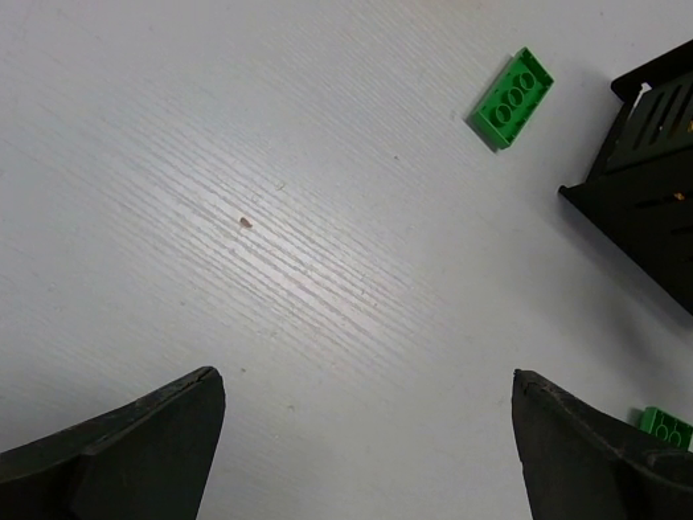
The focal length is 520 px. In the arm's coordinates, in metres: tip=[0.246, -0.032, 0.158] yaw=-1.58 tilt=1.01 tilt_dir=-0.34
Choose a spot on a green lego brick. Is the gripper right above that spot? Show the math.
Green lego brick: at (513, 98)
Where the gripper would land: (251, 363)
Gap right in the picture ≈ 0.168 m
Gap up in the picture ≈ 0.175 m
Picture right, in the arm's axes = (cos(yaw), sin(yaw)) = (cos(-1.58), sin(-1.58)) = (-0.009, -1.000)
Picture up, in the arm's axes = (-sin(yaw), cos(yaw)) = (1.000, -0.009)
Move = gap right × picture right + gap up × picture up = 0.168 × (-0.009, -1.000) + 0.175 × (1.000, -0.009) = (0.173, -0.170) m
Target = tip + move = (0.246, -0.032) + (0.173, -0.170) = (0.419, -0.202) m
Length of the move = √(0.173² + (-0.170)²) = 0.243 m
Lined up (within 0.02 m)? 0.243 ≥ 0.02, so no
